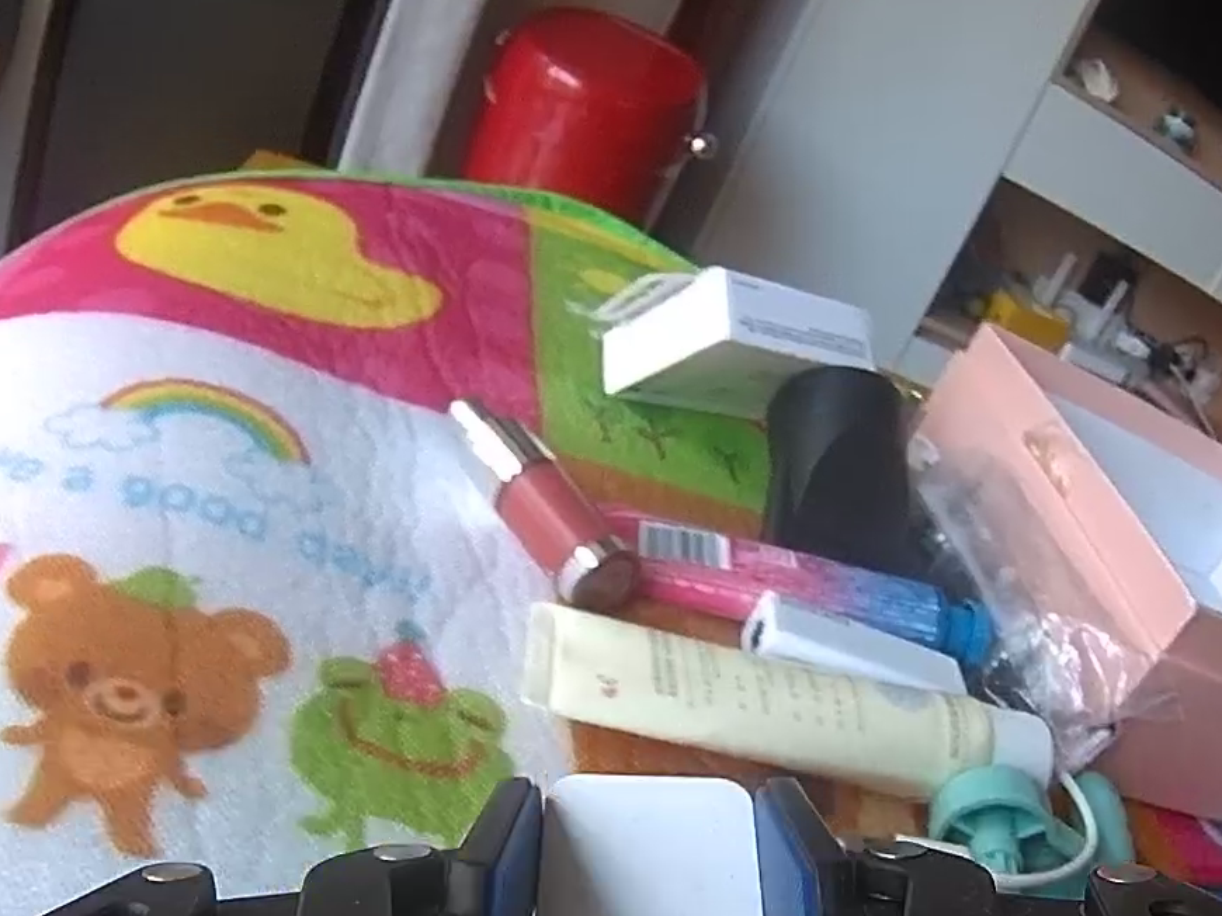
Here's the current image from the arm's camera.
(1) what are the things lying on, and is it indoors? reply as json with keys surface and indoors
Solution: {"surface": "colourful cartoon-print fabric", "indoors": true}
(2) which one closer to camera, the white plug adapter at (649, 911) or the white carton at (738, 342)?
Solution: The white plug adapter is closest.
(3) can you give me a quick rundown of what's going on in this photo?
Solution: a gripper is pointed at a bunch of small items lying on a bright cartoon-print fabric, including a pale yellow squeeze tube, a lip gloss style tube, a white box and a black object. an open pink box sits off to the right. behind it all there's a shiny red container and some pale furniture with cluttered shelves.
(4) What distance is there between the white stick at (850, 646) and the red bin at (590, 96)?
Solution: Roughly 96 cm.
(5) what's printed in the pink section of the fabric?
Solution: a yellow duck
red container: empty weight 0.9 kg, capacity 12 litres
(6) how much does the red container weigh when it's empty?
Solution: the red container weighs 0.9 kg when empty.
